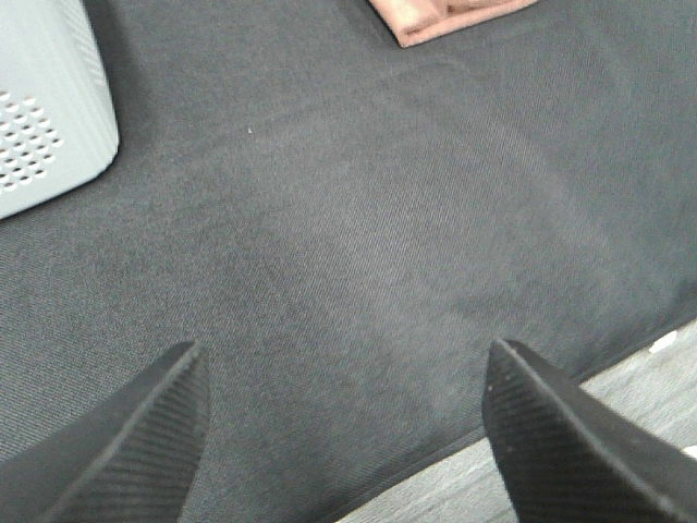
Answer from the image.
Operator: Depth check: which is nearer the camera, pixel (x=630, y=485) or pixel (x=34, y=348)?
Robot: Pixel (x=630, y=485)
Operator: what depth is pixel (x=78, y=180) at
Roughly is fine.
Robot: 40cm
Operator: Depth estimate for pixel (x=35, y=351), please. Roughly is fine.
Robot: 35cm
